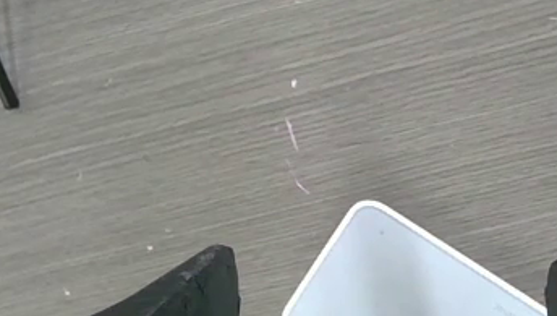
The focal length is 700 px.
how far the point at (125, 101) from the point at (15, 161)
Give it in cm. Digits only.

6.2

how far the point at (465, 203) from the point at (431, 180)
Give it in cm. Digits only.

1.9

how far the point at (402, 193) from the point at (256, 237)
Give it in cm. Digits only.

7.0

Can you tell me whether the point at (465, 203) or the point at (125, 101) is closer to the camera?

point at (465, 203)

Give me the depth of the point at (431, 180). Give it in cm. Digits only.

31.5

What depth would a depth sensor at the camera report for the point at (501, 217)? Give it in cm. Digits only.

30.3

